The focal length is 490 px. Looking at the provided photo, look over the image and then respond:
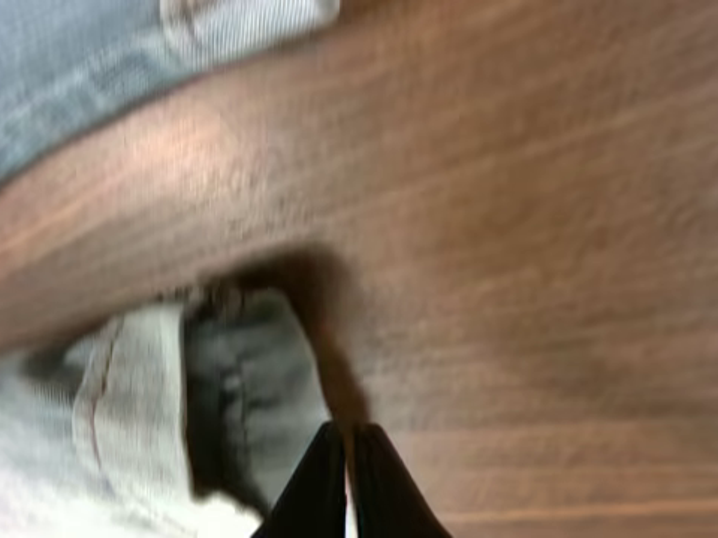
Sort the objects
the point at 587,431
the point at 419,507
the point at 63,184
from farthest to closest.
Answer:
the point at 63,184
the point at 587,431
the point at 419,507

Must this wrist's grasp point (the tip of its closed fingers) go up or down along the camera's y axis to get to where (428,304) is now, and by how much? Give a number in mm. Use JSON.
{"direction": "up", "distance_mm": 26}

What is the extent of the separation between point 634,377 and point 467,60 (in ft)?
0.259

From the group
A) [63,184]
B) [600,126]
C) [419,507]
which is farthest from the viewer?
[63,184]

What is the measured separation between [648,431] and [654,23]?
8.8cm

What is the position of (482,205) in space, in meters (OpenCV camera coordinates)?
(0.027, -0.014, 0.107)

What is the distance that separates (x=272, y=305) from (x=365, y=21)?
7.0cm

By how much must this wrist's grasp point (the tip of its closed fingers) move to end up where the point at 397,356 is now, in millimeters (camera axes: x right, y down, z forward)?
(10, -11, 34)

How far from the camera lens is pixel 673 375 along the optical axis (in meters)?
0.106

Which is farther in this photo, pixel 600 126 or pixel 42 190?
pixel 42 190

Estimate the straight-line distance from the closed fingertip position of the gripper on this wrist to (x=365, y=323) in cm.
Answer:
3.9

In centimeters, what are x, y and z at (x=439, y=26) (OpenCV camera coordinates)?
(1.6, -4.9, 9.7)

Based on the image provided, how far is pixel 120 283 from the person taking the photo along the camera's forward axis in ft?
0.506

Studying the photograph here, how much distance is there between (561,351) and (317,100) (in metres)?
0.081

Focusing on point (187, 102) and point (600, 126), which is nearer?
point (600, 126)

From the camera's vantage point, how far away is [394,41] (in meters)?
0.101

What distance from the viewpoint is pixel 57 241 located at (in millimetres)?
157

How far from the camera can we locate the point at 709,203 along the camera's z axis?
0.092 meters

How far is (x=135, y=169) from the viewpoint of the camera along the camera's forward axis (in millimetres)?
136

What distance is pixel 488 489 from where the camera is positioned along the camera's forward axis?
5.31 inches

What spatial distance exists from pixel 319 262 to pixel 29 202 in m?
0.102

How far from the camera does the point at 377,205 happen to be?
0.115m

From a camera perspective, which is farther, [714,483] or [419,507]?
[714,483]

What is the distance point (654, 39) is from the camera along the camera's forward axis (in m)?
0.086

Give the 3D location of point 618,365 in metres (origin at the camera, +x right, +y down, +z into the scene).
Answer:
(0.059, 0.022, 0.110)

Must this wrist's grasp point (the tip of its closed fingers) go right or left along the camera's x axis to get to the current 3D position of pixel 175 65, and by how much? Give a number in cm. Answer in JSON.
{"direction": "left", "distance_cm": 4.4}

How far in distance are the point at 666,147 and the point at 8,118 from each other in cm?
16.7
